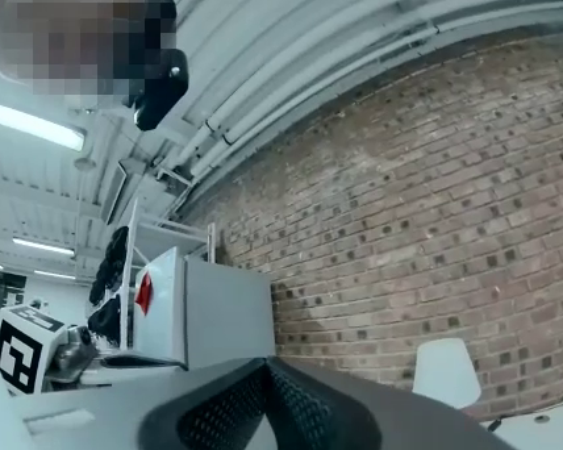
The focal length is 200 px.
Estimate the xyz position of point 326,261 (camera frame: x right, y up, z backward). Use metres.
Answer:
(0.222, -0.172, -0.949)

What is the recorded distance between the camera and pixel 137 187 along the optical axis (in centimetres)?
181.5

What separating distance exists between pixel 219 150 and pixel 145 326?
129.9 centimetres

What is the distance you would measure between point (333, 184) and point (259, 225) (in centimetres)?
53.6

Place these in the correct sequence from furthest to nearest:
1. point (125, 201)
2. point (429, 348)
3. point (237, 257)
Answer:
1. point (125, 201)
2. point (237, 257)
3. point (429, 348)

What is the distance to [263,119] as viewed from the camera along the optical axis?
1.316 meters

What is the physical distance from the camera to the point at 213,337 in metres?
0.641

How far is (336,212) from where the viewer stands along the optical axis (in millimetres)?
1000

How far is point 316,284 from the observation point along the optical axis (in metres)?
0.942

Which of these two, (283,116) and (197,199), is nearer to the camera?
(283,116)

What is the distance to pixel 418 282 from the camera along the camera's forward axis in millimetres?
677

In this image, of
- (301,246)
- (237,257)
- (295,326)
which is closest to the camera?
(295,326)

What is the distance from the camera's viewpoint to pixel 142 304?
0.681 meters

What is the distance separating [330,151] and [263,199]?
528 mm

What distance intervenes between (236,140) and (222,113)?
224 mm

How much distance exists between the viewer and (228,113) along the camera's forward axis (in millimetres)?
1230

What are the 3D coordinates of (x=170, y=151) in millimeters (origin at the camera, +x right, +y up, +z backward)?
(-1025, 721, -1712)

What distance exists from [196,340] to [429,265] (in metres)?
0.918

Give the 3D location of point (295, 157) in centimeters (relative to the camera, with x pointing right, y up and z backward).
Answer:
(9.2, 44.3, -130.2)

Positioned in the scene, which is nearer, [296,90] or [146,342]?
[146,342]

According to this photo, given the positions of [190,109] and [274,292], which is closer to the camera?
[274,292]

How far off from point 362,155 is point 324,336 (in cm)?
91.3

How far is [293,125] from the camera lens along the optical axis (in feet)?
4.629
